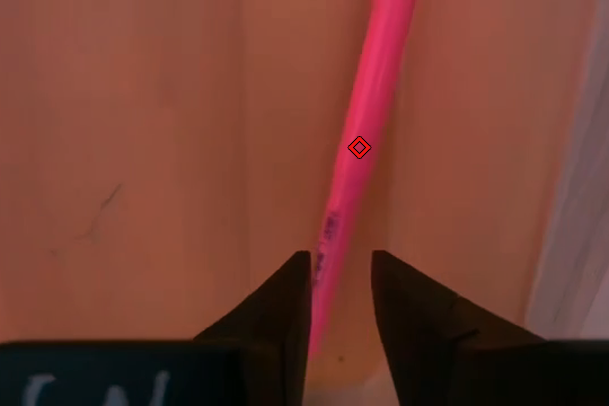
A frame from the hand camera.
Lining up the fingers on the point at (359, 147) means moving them 0.4 cm to the right and 3.5 cm up.
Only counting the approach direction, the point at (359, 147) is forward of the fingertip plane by 0.9 cm.
